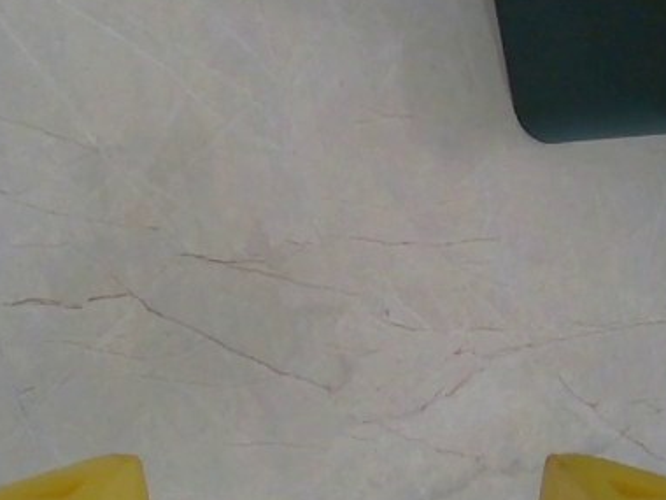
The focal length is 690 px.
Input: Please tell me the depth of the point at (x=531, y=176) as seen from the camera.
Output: 19.9 cm
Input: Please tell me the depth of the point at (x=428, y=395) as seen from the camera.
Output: 19.8 cm
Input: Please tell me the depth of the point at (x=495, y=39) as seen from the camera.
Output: 19.2 cm
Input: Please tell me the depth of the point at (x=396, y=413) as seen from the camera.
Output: 19.6 cm
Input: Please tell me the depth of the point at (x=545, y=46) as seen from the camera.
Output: 17.1 cm
